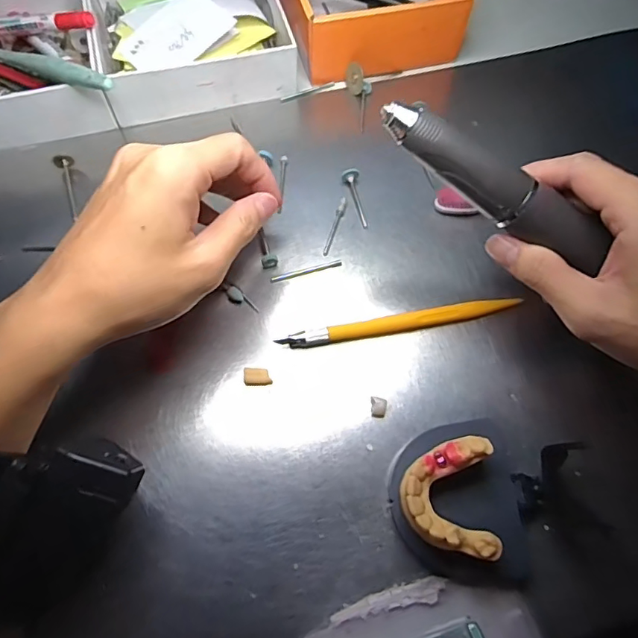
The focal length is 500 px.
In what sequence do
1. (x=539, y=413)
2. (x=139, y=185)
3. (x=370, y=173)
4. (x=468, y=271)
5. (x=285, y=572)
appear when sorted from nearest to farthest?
1. (x=139, y=185)
2. (x=285, y=572)
3. (x=539, y=413)
4. (x=468, y=271)
5. (x=370, y=173)

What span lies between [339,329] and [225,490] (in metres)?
0.10

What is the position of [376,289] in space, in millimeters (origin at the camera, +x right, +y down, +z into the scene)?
(34, -18, 297)

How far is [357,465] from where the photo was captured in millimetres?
255

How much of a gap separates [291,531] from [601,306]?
0.18 metres

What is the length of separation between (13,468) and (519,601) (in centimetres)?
22.7

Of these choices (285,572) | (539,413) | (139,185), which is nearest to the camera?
(139,185)

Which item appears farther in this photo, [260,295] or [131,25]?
[131,25]

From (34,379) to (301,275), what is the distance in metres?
0.16

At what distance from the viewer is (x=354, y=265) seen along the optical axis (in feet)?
0.99

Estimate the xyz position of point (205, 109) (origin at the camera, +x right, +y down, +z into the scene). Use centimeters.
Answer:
(-8.1, -14.9, 35.3)

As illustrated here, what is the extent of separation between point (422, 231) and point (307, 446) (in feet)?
0.49

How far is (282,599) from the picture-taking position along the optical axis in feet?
0.76

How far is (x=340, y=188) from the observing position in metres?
0.33

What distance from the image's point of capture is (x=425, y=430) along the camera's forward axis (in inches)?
10.30

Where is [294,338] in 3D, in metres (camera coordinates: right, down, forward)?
(-0.014, 0.011, 0.277)

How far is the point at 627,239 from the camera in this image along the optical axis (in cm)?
20.6

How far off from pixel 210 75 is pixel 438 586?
1.089 feet

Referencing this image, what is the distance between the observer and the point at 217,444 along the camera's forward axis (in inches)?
10.10

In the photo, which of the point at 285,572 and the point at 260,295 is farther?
the point at 260,295

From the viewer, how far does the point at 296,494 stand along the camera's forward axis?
0.818 ft

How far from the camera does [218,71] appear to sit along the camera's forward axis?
0.33m
